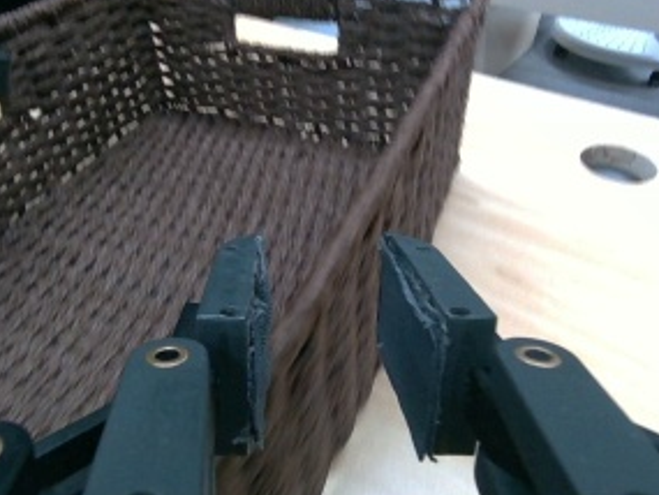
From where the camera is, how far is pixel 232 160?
14.61 inches

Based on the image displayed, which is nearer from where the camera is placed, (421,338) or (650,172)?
(421,338)

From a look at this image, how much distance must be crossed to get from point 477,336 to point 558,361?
0.01 meters

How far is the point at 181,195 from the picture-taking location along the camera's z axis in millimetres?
342

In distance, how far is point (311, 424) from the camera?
0.16 metres

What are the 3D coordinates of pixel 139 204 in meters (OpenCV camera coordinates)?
(-0.131, -0.030, 0.336)

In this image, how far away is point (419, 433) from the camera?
84mm

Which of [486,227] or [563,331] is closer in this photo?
[563,331]

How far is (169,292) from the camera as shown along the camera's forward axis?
0.28 m

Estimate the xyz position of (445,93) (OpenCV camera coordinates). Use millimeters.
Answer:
(54, -72, 241)

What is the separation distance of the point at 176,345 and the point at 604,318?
27.0 cm

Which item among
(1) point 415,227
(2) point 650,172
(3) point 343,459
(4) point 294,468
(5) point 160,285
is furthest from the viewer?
(2) point 650,172

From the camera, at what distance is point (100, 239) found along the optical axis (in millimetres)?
311

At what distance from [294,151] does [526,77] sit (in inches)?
66.04

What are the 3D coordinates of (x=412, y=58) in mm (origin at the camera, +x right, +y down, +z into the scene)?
(53, -122, 331)

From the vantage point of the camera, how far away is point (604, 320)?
28.0 cm

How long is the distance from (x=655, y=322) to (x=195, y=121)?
1.131 feet

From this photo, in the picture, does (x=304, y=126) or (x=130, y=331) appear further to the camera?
(x=304, y=126)

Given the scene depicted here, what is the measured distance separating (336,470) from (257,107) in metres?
0.28

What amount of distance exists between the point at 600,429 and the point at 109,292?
0.887 feet

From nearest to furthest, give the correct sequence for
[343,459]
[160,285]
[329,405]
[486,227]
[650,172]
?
[329,405] < [343,459] < [160,285] < [486,227] < [650,172]

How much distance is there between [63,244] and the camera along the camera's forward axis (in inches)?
12.19

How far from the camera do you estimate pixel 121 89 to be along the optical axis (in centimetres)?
38.8
